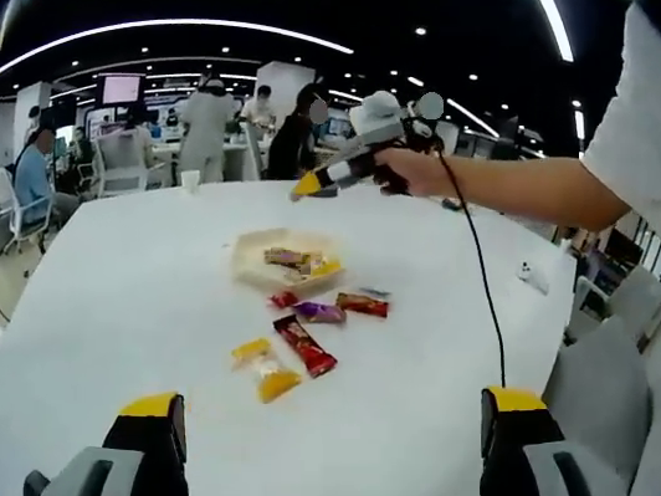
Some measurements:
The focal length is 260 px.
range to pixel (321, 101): 129.9cm.
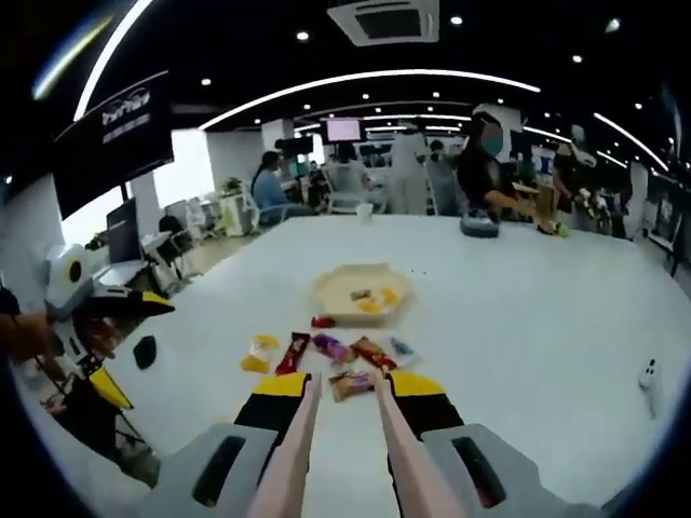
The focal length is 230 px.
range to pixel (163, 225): 182.8cm.
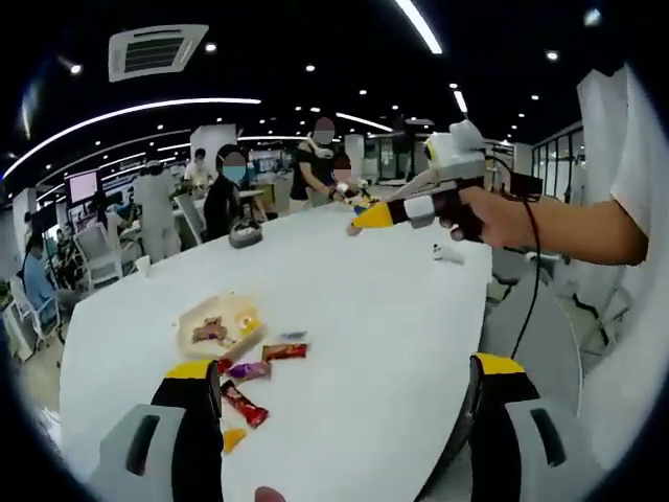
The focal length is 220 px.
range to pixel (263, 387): 29.5cm.
